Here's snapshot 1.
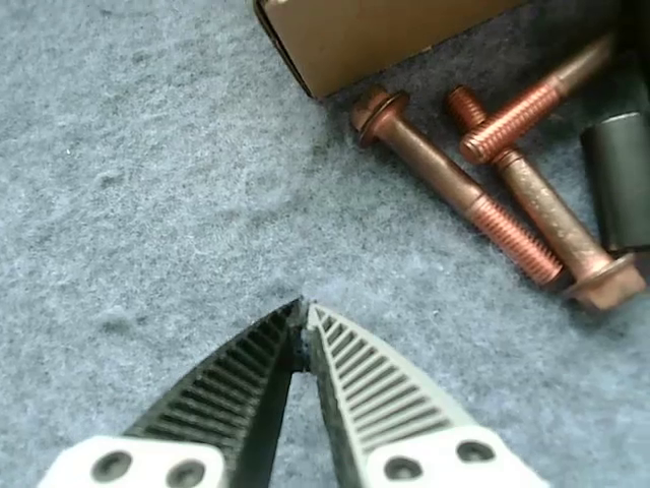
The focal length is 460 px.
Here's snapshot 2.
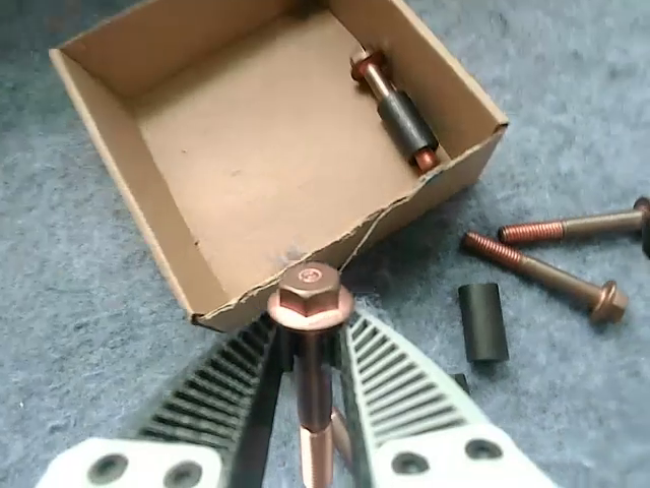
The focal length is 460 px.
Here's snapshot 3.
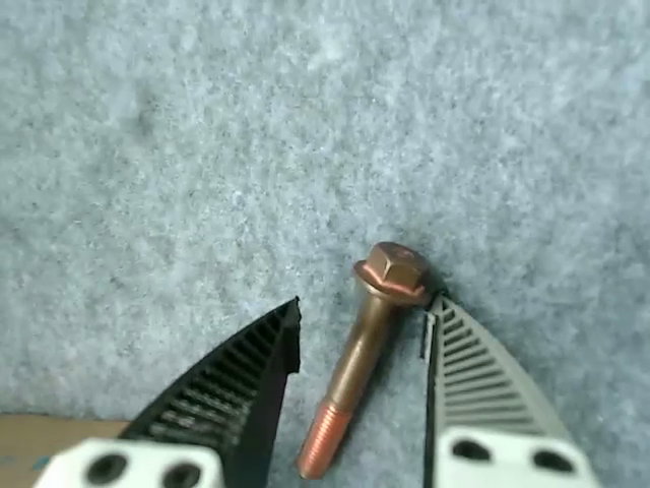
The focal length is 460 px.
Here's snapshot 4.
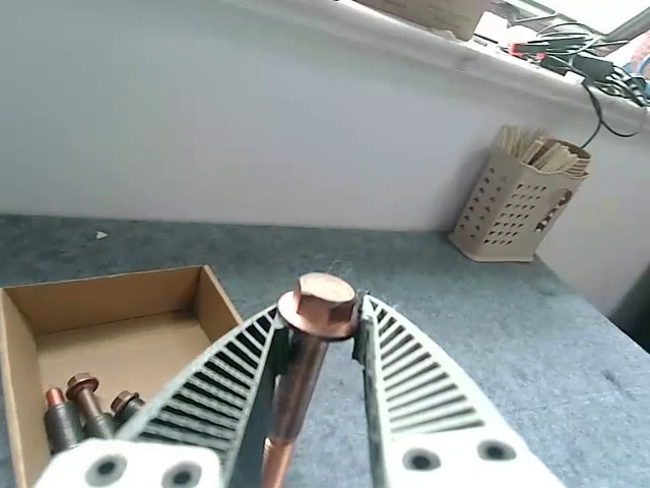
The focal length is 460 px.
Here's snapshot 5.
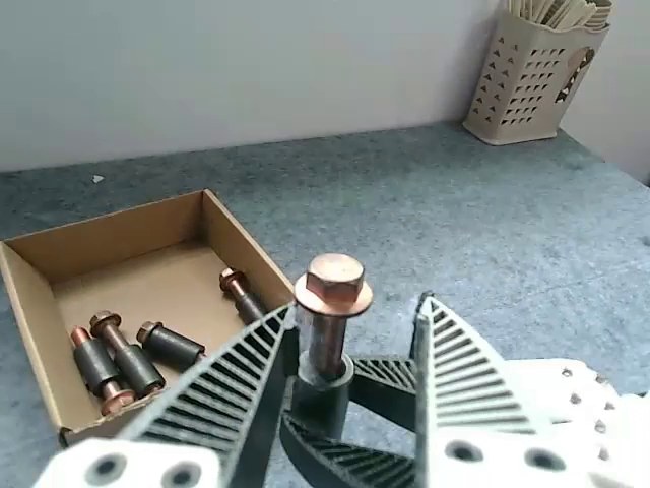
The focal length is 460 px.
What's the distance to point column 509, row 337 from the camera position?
37.9 centimeters

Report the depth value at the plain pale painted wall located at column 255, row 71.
48.3 centimeters

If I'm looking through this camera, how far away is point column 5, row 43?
36.7 centimeters

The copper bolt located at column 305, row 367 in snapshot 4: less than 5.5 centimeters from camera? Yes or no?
no

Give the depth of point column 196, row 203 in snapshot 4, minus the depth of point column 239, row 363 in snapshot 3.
41.6 centimeters

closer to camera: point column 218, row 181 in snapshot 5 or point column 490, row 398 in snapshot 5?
point column 490, row 398 in snapshot 5

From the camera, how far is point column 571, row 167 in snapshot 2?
23.5 centimeters

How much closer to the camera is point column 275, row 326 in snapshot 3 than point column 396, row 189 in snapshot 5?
39.8 centimeters

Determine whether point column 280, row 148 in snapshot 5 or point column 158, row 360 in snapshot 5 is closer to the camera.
point column 158, row 360 in snapshot 5

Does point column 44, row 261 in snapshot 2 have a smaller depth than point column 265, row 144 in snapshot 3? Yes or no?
no

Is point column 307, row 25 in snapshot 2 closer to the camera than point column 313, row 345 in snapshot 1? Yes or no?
no

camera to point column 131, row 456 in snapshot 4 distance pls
7.4 centimeters

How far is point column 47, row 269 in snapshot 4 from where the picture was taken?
40.2 centimeters

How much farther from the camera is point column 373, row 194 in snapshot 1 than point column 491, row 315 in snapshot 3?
2.6 centimeters

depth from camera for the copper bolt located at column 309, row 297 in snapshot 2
10.8 centimeters

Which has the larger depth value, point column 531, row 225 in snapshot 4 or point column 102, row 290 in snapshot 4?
point column 531, row 225 in snapshot 4

